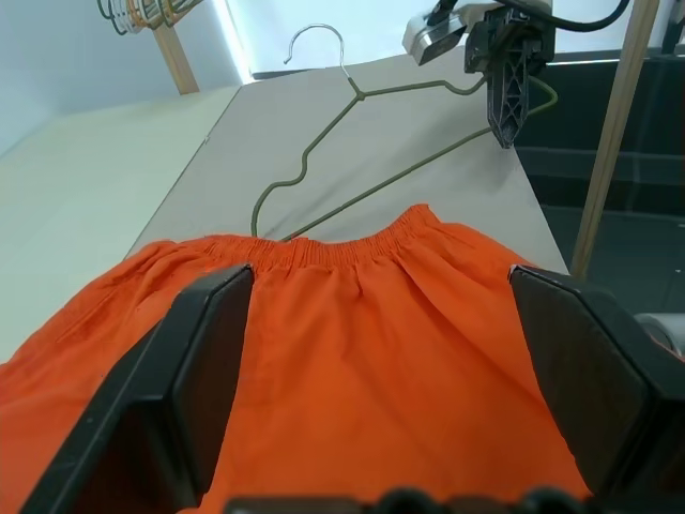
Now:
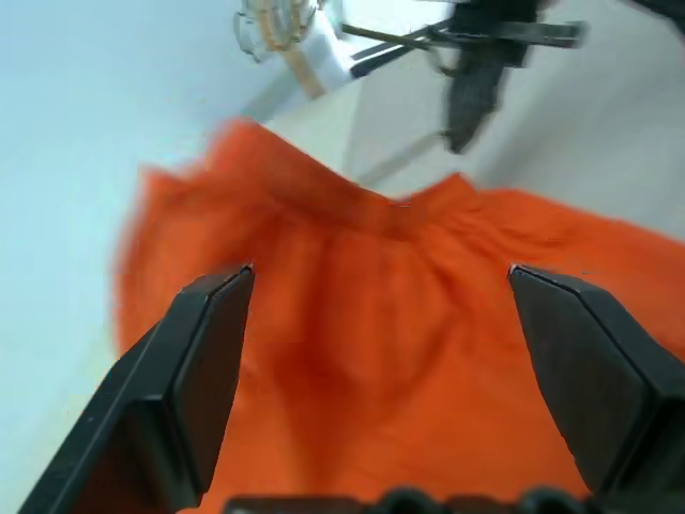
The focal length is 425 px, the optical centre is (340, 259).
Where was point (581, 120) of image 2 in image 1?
[410, 169]
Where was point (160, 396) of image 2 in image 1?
on the gripper
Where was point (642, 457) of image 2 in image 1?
on the gripper
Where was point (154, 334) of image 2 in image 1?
on the gripper
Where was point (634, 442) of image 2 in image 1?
on the gripper
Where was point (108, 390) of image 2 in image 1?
on the gripper
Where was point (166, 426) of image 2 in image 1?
on the gripper
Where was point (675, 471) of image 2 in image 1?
on the gripper
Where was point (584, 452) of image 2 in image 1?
on the gripper
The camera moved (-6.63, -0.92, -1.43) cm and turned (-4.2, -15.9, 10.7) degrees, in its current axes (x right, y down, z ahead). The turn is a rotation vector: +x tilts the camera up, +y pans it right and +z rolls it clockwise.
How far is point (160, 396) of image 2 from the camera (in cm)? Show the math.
Same point in image 1: it moves with the camera, so can't triangulate
Depth ≈ 6.0 cm
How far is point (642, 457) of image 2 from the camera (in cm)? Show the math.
Same point in image 1: it moves with the camera, so can't triangulate
Depth ≈ 6.3 cm
